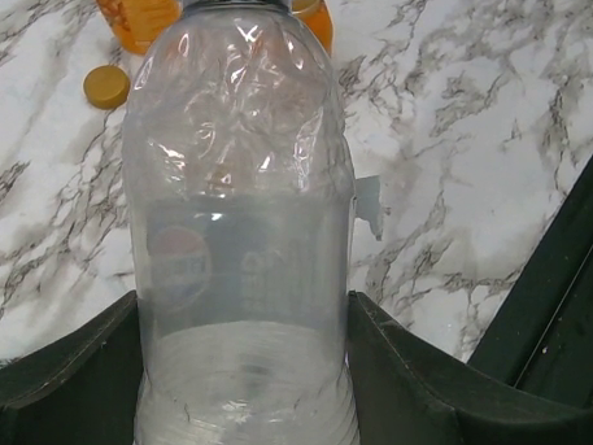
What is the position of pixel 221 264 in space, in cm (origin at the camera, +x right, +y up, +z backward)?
(-1.5, -0.8, -10.0)

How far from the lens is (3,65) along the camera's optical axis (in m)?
0.460

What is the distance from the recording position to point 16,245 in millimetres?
388

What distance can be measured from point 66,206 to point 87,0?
225mm

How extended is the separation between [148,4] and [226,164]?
0.373 metres

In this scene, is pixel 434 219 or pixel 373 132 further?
pixel 373 132

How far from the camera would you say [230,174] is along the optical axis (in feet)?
0.323

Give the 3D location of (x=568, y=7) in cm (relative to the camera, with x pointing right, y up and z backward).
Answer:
(25.3, 20.0, -48.9)

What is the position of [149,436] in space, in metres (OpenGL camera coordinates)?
(-0.032, -0.047, -0.107)

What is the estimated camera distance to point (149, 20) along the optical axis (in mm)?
427

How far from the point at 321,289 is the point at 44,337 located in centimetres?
32.3

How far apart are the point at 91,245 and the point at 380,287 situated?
0.225 metres

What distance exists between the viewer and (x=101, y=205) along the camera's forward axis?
0.403m

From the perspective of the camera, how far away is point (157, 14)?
0.426m

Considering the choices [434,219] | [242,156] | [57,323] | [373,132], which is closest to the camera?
[242,156]

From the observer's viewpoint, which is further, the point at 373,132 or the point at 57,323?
the point at 373,132

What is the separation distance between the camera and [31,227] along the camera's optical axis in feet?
1.295

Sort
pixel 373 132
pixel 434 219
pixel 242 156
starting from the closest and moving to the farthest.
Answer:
1. pixel 242 156
2. pixel 434 219
3. pixel 373 132

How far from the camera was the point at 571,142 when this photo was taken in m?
0.431

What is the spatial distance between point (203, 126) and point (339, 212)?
0.034 m

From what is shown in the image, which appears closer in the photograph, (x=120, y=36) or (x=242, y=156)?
(x=242, y=156)

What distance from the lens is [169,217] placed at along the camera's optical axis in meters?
0.100

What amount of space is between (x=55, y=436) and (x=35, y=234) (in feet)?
1.182
